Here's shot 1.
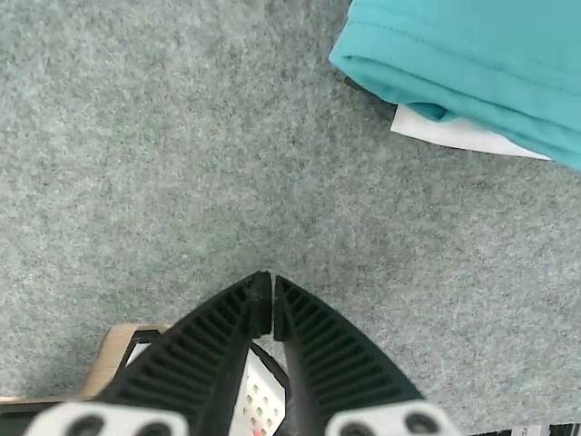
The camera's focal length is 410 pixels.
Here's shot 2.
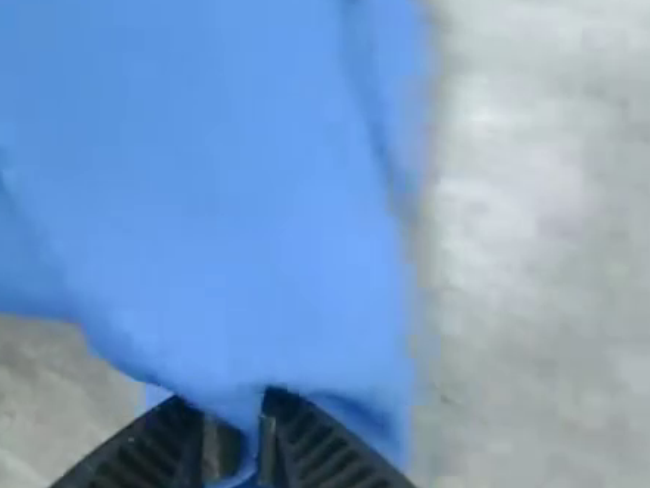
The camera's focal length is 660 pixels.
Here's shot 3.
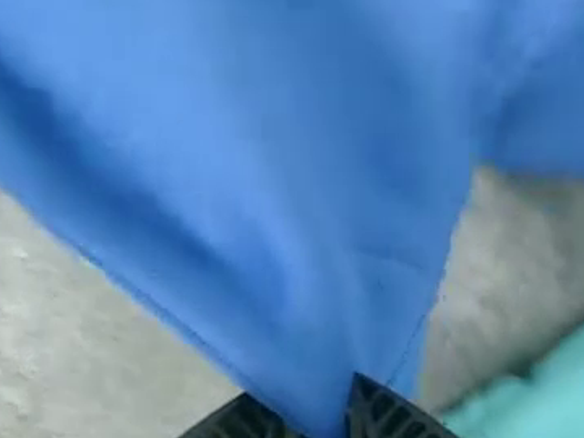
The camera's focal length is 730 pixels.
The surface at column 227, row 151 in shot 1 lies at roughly 0.212 m from the camera.
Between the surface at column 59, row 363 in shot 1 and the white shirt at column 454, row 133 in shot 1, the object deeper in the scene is the surface at column 59, row 363 in shot 1.
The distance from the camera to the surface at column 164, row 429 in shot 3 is 0.260 m.
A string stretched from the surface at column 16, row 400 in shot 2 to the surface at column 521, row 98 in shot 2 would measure 0.138 m.
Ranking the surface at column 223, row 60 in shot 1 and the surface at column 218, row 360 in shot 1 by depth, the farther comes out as the surface at column 223, row 60 in shot 1.
